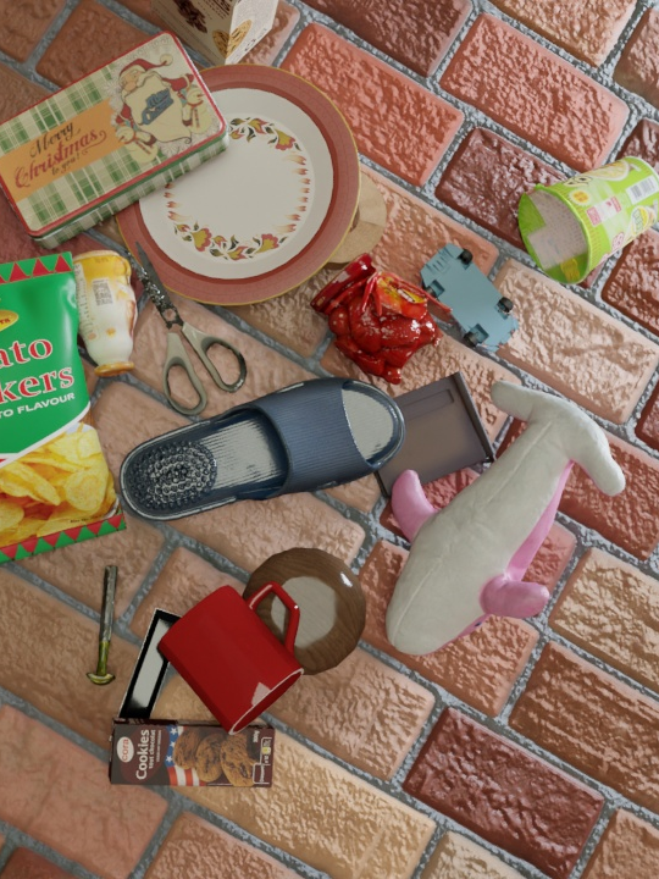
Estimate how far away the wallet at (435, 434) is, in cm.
105.0
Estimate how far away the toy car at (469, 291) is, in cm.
106.0
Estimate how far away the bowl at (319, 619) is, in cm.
101.5
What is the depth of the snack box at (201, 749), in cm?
98.4
